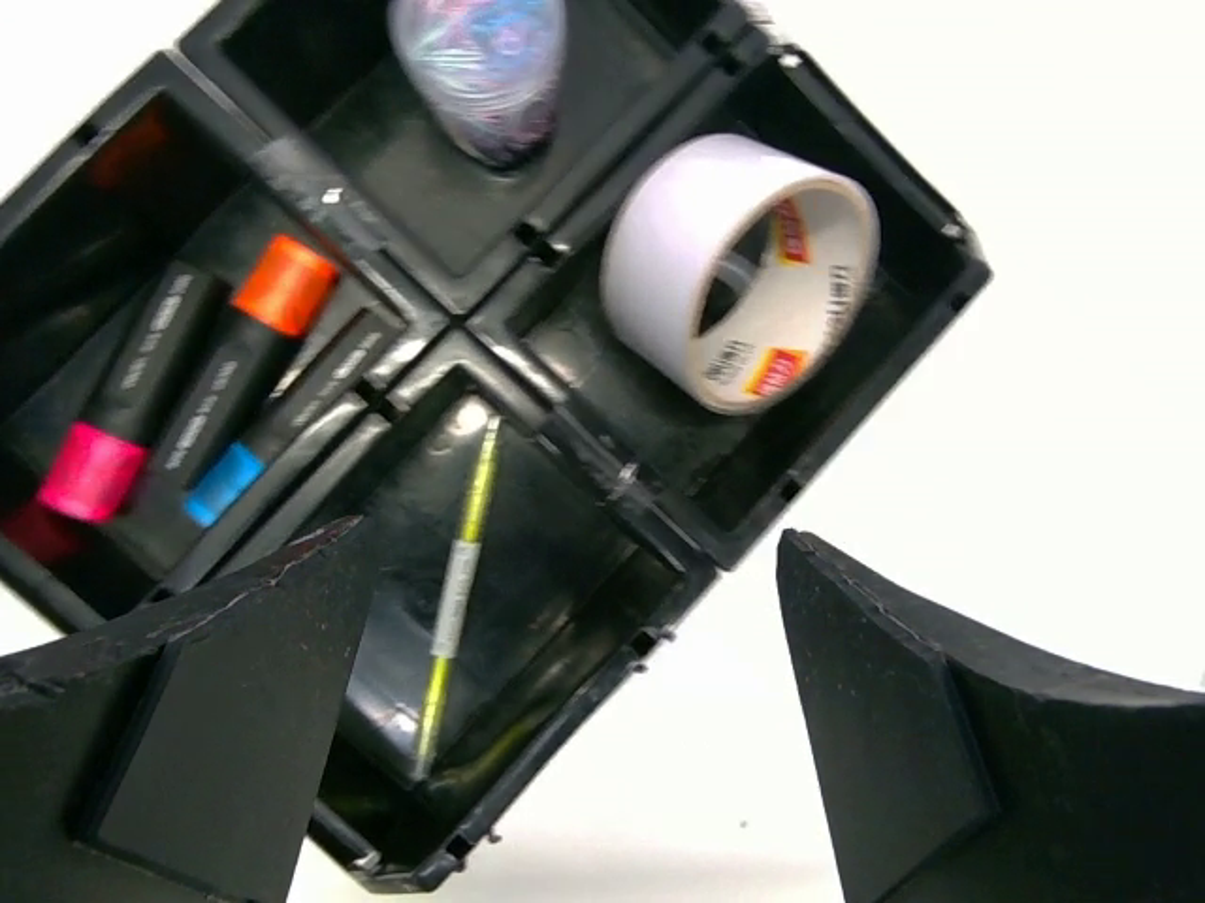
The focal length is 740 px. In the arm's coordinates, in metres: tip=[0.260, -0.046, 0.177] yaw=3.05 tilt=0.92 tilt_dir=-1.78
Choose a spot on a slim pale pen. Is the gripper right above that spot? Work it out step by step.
Slim pale pen: at (462, 563)
Spot straight below the gripper: (534, 507)
Offset right in the image ≈ -0.030 m
Offset up in the image ≈ -0.024 m
Image right, in the arm's axes = (cos(yaw), sin(yaw)) = (cos(3.05), sin(3.05)) = (-0.996, 0.091)
Image up, in the arm's axes = (-sin(yaw), cos(yaw)) = (-0.091, -0.996)
Move = offset right · image right + offset up · image up = -0.030 · (-0.996, 0.091) + (-0.024) · (-0.091, -0.996) = (0.032, 0.021) m
Goal = tip + move = (0.260, -0.046) + (0.032, 0.021) = (0.292, -0.025) m
Length of the move = √(0.032² + 0.021²) = 0.038 m
Lined up (within 0.02 m)? 0.038 ≥ 0.02, so no
